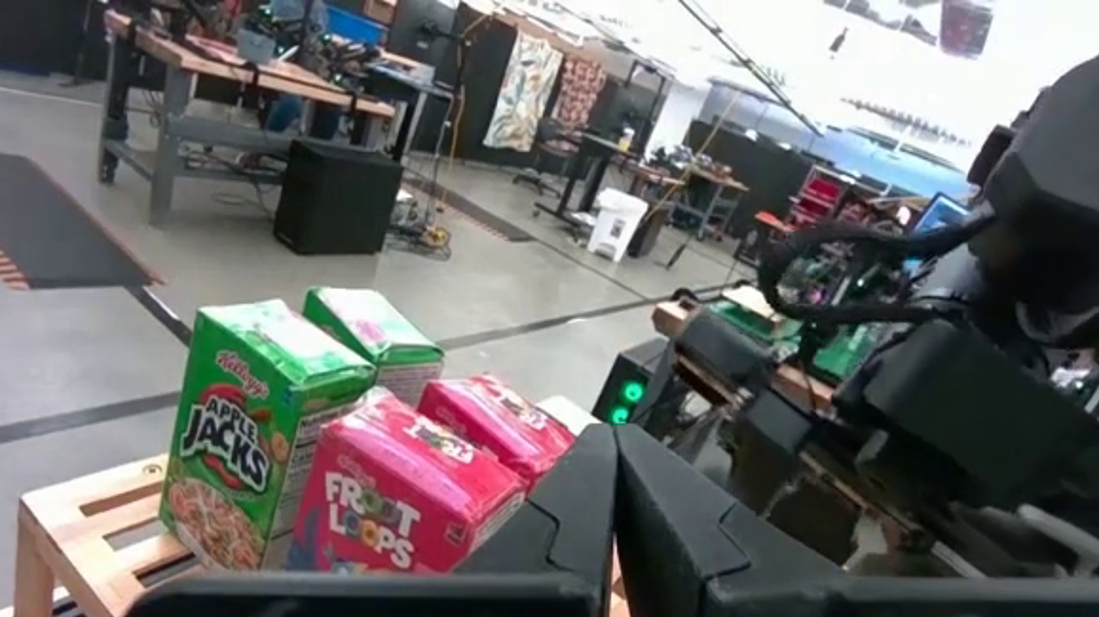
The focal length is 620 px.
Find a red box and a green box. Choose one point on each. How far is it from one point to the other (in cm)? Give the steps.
Red box: at (412, 494), depth ~ 21.7 cm
Green box: at (274, 380), depth ~ 25.2 cm
Offset in the image plane ~ 7.6 cm
Depth offset = 25.2 - 21.7 = 3.5 cm
Straight-line distance = sqrt(offset in the image plane**2 + depth offset**2) = sqrt(7.6**2 + 3.5**2) = 8.4 cm
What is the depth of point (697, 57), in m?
4.88
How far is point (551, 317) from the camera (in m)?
3.92
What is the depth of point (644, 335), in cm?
430.1
